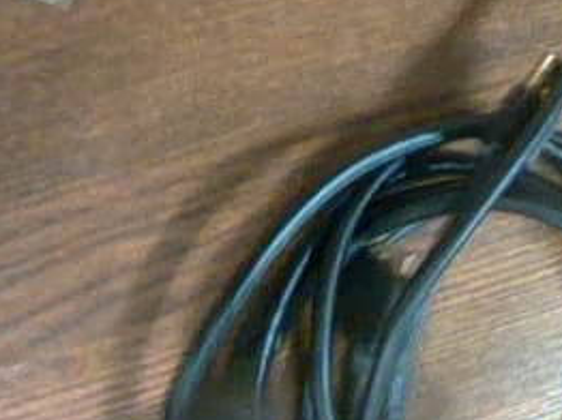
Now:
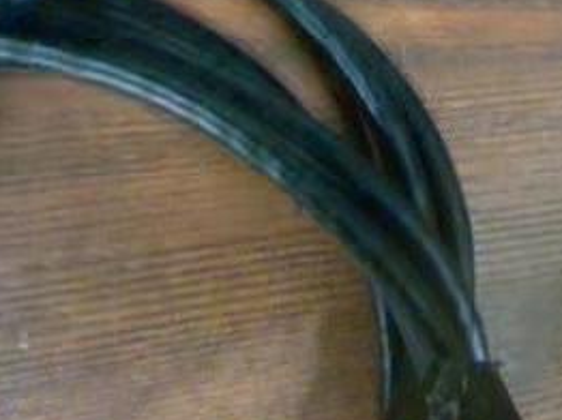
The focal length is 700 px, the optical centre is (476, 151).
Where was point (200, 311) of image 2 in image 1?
out of view
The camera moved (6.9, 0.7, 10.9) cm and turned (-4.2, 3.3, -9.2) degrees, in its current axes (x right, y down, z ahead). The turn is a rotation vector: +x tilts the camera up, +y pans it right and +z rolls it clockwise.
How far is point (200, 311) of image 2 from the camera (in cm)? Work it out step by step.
In image 1: out of view, so can't triangulate
Estimated depth ≈ 11.0 cm
